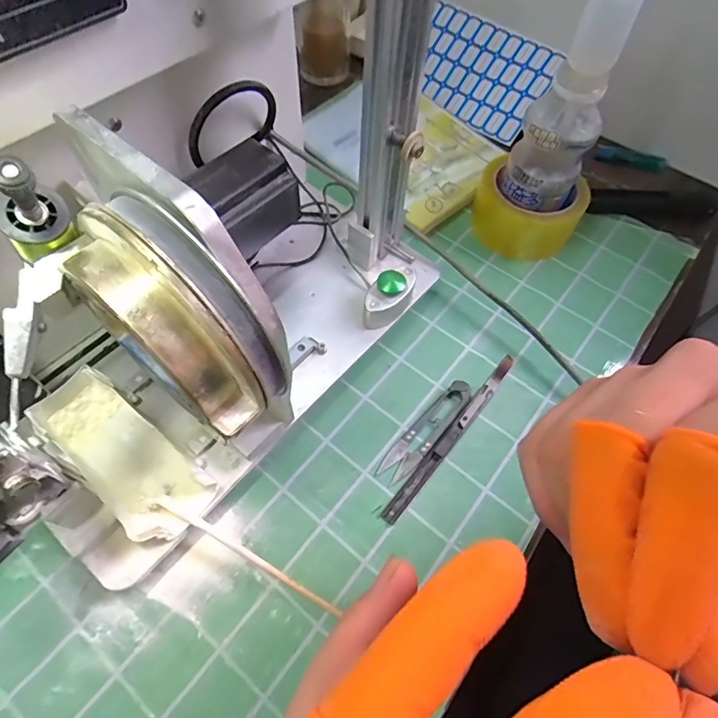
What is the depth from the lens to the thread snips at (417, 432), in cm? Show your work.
Edge pixels: (467, 383), (389, 481)
Actual size across the view ≈ 9.8 cm
Apparent size = √((467 − 389)² + (481 − 383)²) = 125 px
Focal length ≈ 450 px
Depth = focal length × actual size / apparent size = 450 × 9.8 / 125 = 35.3 cm
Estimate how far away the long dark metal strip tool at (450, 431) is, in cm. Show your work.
Edge pixels: (511, 356), (384, 521)
Actual size across the view ≈ 16.3 cm
Apparent size = √((511 − 384)² + (521 − 356)²) = 208 px
Depth = focal length × actual size / apparent size = 450 × 16.3 / 208 = 35.3 cm
